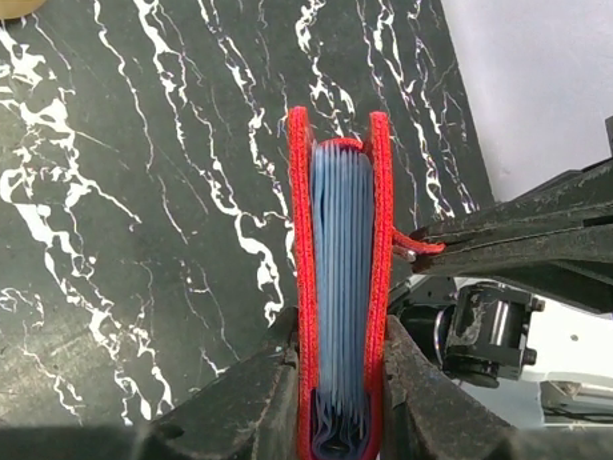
Pixel (201, 272) has a depth from the camera of 448 millimeters.
Pixel (97, 399) has a depth from the camera of 388 millimeters.
Pixel (467, 154) has a depth from the camera of 704 millimeters.
Pixel (359, 307) has a depth from the camera of 113 millimeters.
Pixel (329, 310) has a depth from the camera of 113 millimeters.
Pixel (49, 360) has a depth from the camera of 371 millimeters.
Along the camera's viewing axis, pixel (461, 154) is 698 millimeters out.
Measured point to point, pixel (49, 360) and pixel (97, 399) are 41 millimeters apart.
